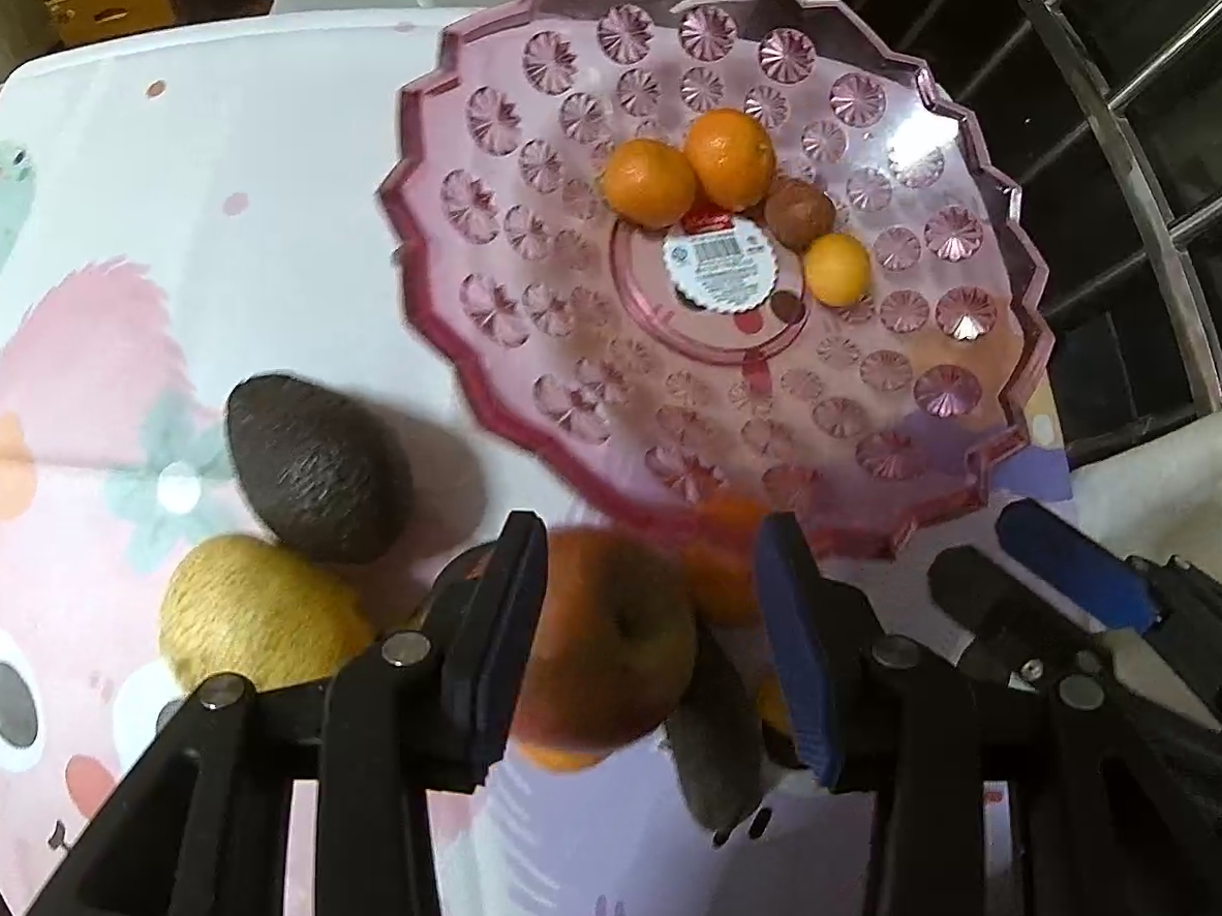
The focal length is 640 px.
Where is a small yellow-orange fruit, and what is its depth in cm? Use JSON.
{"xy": [838, 268], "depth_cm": 26.8}
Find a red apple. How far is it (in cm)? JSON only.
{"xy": [601, 648], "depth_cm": 14.1}
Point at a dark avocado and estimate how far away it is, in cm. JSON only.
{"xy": [316, 467], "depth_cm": 17.2}
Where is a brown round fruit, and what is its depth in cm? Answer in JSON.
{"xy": [799, 211], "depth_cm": 28.9}
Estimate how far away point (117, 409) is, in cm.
20.1
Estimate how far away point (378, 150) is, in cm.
26.9
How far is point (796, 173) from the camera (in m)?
0.309
